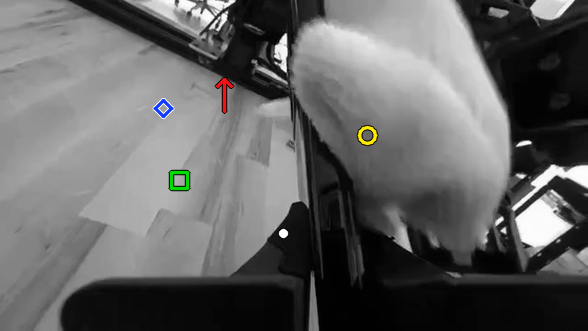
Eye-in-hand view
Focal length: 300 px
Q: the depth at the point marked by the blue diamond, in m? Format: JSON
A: {"value_m": 0.356}
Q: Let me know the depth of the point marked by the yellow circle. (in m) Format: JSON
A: {"value_m": 0.075}
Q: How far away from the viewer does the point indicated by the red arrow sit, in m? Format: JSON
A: {"value_m": 0.527}
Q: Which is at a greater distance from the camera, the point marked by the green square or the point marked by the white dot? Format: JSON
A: {"value": "point marked by the green square"}
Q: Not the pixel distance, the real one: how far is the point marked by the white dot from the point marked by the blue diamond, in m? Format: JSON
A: {"value_m": 0.330}
